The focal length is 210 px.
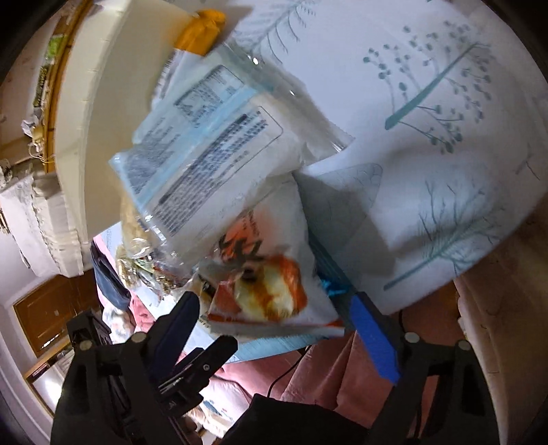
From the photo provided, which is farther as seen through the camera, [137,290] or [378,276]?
[137,290]

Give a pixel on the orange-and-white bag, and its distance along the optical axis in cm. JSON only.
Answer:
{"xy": [270, 274], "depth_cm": 11.0}

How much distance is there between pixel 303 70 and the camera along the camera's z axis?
0.110 m

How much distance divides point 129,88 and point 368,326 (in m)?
0.250

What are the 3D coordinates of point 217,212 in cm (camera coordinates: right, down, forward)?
(-3.8, -1.6, 13.5)

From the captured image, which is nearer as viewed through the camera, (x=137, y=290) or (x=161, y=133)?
(x=161, y=133)

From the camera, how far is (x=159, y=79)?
0.132 metres

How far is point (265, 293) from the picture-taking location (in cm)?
11.2

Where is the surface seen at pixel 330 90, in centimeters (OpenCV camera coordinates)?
(3.6, -9.5, 11.0)

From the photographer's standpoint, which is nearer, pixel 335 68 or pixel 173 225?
pixel 335 68

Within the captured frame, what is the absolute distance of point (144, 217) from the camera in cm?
14.4

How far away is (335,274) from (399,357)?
0.103m

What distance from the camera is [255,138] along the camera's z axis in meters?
0.117

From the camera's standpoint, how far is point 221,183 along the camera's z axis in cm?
12.9

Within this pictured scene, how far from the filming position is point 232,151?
12.1 cm

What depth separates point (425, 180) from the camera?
4.20 inches

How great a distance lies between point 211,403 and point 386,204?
104.8 cm

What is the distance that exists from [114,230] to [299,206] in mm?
383
